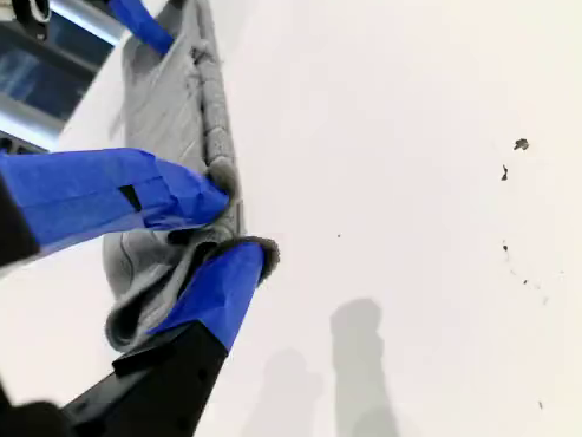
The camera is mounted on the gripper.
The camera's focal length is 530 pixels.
Camera-to-point at x=286, y=253 range? Answer in cm. Leave out the unit. Answer: 20.3
Find the distance between the point at x=286, y=253 and the point at x=287, y=4. Answer in cm. Leave out the unit. Answer: 15.5
Depth estimate for the point at x=292, y=169, please. Answer in cm. Leave out the unit. Answer: 22.1
Along the viewing direction, how far away is the point at x=574, y=312? Answer in cm. Leave out the unit. Answer: 11.2
Estimate how far from the lens the point at x=388, y=110 is. Answer in cm. Leave out the unit. Answer: 18.5
Which is closest to the camera between the point at x=355, y=413 and the point at x=287, y=4? Answer: point at x=355, y=413
distance camera the point at x=378, y=300
Answer in cm. Leave out the unit. Answer: 15.6
Quick check: how far is the point at x=292, y=169 from the point at x=355, y=413? Answer in cm. Leave out the unit. Answer: 10.5
